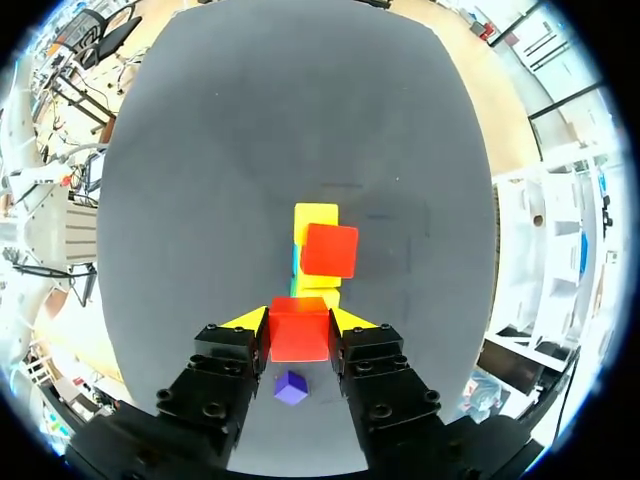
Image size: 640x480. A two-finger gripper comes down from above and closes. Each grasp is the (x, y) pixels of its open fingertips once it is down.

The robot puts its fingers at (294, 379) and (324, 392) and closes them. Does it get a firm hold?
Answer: No

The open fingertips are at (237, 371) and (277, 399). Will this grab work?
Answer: No

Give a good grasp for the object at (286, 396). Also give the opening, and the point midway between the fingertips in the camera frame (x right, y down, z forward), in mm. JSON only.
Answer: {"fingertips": [[272, 398], [305, 365]], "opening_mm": 75, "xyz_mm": [-24, 193, 221]}

